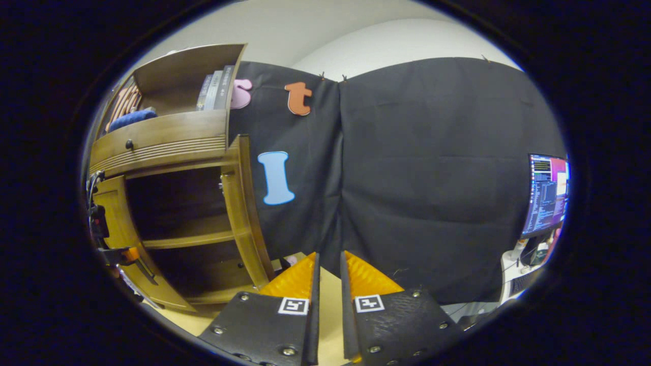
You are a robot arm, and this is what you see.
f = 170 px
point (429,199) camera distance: 0.661 metres
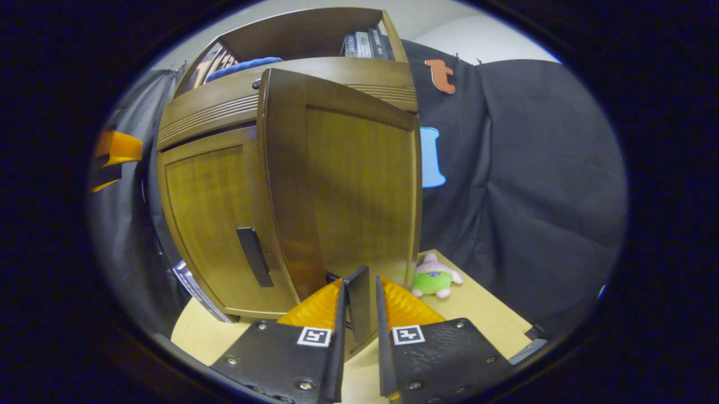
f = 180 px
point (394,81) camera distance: 0.250 metres
